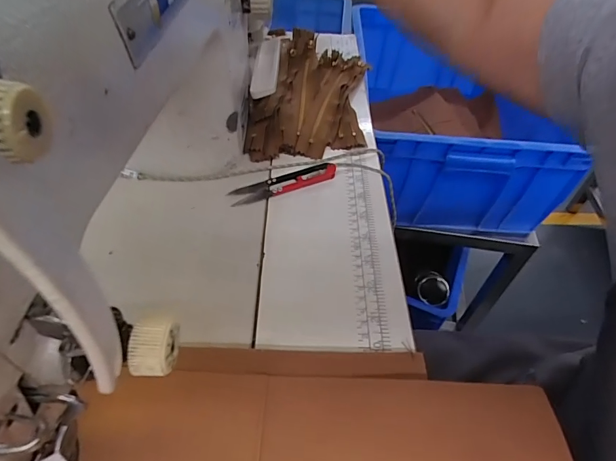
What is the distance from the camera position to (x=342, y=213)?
1.171 ft

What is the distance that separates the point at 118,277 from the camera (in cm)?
30.1

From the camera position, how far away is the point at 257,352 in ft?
0.863

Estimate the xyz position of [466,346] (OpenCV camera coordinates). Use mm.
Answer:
(188, 138, 469)

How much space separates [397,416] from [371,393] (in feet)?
0.063

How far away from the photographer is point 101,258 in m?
0.310

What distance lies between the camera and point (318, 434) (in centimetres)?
23.0

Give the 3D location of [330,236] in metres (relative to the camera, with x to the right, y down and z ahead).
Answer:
(0.019, 0.005, 0.337)

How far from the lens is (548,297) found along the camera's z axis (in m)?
1.101

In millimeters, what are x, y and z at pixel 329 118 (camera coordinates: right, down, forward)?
(25, -125, 442)

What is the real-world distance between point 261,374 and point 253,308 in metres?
0.053

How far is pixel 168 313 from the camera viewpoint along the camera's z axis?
291 millimetres

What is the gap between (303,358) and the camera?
0.263 meters

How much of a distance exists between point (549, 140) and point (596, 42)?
1.131 ft

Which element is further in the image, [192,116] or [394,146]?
[394,146]

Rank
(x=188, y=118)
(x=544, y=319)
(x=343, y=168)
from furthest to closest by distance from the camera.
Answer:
1. (x=544, y=319)
2. (x=343, y=168)
3. (x=188, y=118)

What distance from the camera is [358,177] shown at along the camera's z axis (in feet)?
1.285

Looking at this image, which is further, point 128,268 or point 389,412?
point 128,268

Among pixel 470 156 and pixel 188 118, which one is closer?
pixel 188 118

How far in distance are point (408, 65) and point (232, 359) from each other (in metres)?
0.889

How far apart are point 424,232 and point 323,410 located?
1.728 feet

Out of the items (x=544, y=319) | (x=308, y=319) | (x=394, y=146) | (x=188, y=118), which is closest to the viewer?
(x=308, y=319)

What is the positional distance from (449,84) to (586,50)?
0.789m
